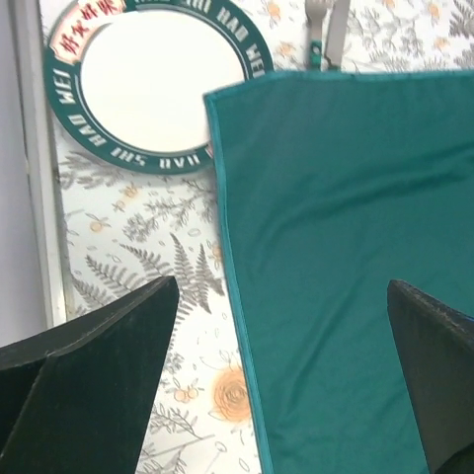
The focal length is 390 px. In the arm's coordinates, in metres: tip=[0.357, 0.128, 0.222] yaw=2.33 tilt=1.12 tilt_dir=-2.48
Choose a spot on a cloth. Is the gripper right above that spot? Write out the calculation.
Cloth: pixel (457, 183)
Spot straight below the gripper: (237, 311)
Offset right in the picture ≈ 0.230 m
Offset up in the picture ≈ 0.138 m
Picture right, in the arm's axes = (cos(yaw), sin(yaw)) = (cos(2.33), sin(2.33)) = (-0.688, 0.725)
Picture up, in the arm's axes = (-sin(yaw), cos(yaw)) = (-0.725, -0.688)
Move = offset right * picture right + offset up * picture up = 0.230 * (-0.688, 0.725) + 0.138 * (-0.725, -0.688) = (-0.258, 0.072) m
Target = tip + move = (0.357, 0.128) + (-0.258, 0.072) = (0.099, 0.200) m
Distance to move = sqrt((-0.258)^2 + 0.072^2) = 0.268 m
Lined up (within 0.02 m)? 0.268 >= 0.02, so no
